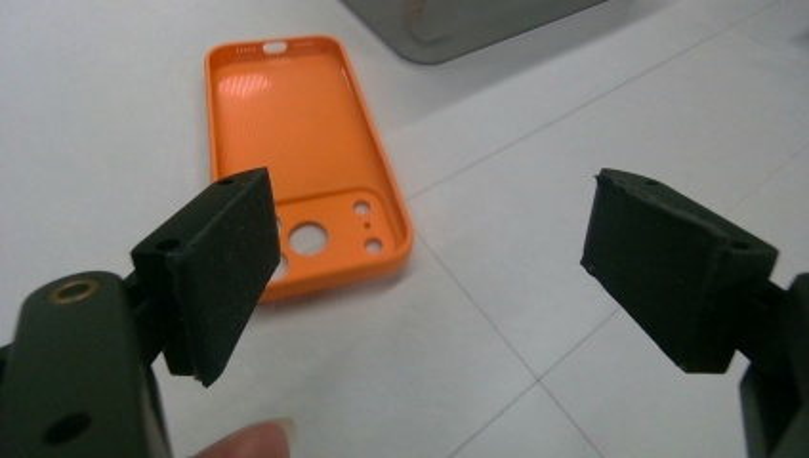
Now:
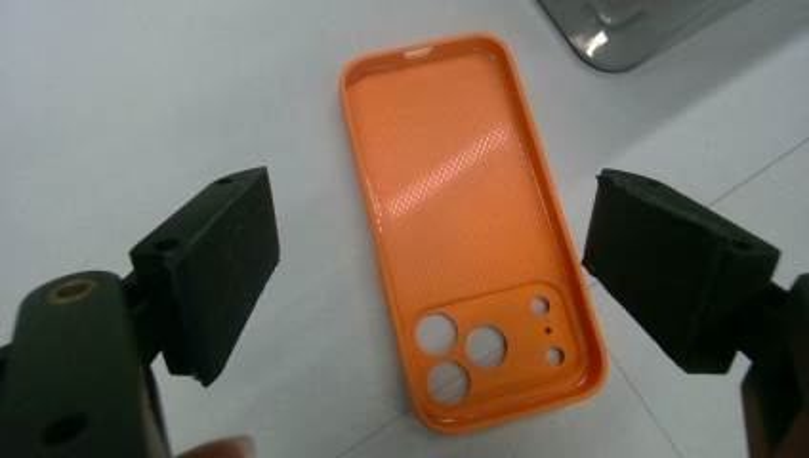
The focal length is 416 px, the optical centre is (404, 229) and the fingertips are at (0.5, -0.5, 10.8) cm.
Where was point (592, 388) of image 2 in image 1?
[399, 259]
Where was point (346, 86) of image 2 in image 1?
[210, 63]
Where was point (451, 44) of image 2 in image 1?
[301, 42]
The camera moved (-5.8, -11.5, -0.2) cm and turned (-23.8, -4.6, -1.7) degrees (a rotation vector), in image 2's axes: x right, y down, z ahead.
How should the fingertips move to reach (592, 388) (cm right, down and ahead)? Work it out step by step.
Match in image 1: (399, 259)
Lens distortion: small
Without the rotation = (399, 259) rotated by (23.8, 4.6, 1.7) degrees = (435, 80)
Shift in y = 80 - 388 = -308 px
Pixels from centre = 80 - 229 = -149 px
Depth = (focal length * move down - pixels from centre * move ahead) / shift = (416 * (-11.5) - (-149) * (-0.2)) / (-308) = (-4784 - 29.8) / (-308) = -4813.8 / (-308) = 15.6 cm
Right of the camera = (x - centre x) * depth / focal length = (592 - 404) * 15.6 / 416 = 7.0 cm
Down from the camera = (y - centre y) * depth / focal length = (388 - 229) * 15.6 / 416 = 6.0 cm
Offset = (right, down, depth) - fingertips = (7.0, 6.0, 15.6) - (0.5, -0.5, 10.8) = (6.5, 6.5, 4.8) cm
Between the fingers? no
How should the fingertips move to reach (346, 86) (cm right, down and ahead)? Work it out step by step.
Match in image 1: (210, 63)
Lens distortion: small
Without the rotation = (210, 63) rotated by (23.8, 4.6, 1.7) degrees = (205, -189)
Shift in y = -189 - 86 = -275 px
Pixels from centre = -189 - 229 = -418 px
Depth = (focal length * move down - pixels from centre * move ahead) / shift = (416 * (-11.5) - (-418) * (-0.2)) / (-275) = (-4784 - 83.6) / (-275) = -4867.6 / (-275) = 17.7 cm
Right of the camera = (x - centre x) * depth / focal length = (346 - 404) * 17.7 / 416 = -2.5 cm
Down from the camera = (y - centre y) * depth / focal length = (86 - 229) * 17.7 / 416 = -6.1 cm
Offset = (right, down, depth) - fingertips = (-2.5, -6.1, 17.7) - (0.5, -0.5, 10.8) = (-3.0, -5.6, 6.9) cm
Between the fingers? no
